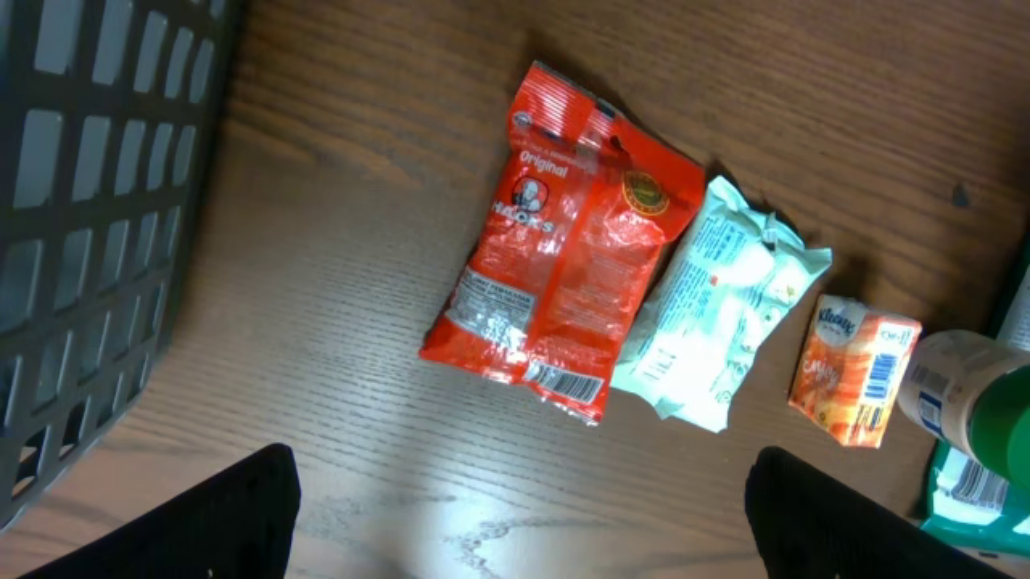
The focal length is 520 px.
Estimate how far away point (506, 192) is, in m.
0.26
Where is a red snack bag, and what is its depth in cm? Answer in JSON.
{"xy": [599, 195], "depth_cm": 26.0}
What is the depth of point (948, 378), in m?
0.28
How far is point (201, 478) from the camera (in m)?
0.32
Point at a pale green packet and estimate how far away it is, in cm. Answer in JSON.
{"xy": [742, 274], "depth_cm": 28.4}
